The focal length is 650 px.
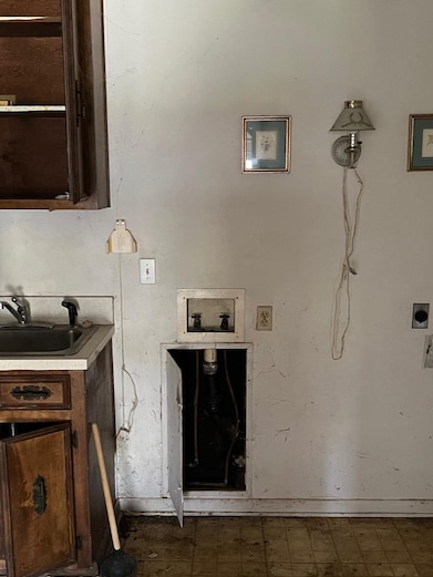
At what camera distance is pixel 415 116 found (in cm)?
273

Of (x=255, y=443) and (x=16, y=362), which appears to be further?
(x=255, y=443)

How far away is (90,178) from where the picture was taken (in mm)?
2568

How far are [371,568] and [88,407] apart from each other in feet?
4.27

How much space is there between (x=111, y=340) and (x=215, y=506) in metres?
0.91

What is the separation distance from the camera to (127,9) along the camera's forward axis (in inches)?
107

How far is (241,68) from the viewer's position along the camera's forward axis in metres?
2.74

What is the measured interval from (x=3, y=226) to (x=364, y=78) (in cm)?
164

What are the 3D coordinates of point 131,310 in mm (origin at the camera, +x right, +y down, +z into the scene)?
(-377, 100, 2885)

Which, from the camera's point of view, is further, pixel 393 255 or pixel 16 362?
pixel 393 255

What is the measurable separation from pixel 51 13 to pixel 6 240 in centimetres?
94

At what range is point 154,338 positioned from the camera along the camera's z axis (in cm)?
290

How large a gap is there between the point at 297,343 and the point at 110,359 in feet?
2.73

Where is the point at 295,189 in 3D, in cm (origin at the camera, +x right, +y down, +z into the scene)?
(33, -41, 279)

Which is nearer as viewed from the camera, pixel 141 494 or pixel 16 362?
pixel 16 362

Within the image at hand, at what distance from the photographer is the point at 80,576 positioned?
2.47 metres

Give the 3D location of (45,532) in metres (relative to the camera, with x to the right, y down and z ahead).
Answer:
(-0.63, 0.90, 2.36)

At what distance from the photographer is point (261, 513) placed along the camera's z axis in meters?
2.97

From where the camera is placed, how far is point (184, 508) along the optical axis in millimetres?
2975

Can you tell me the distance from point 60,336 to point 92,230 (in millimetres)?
472

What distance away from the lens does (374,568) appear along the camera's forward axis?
8.35ft
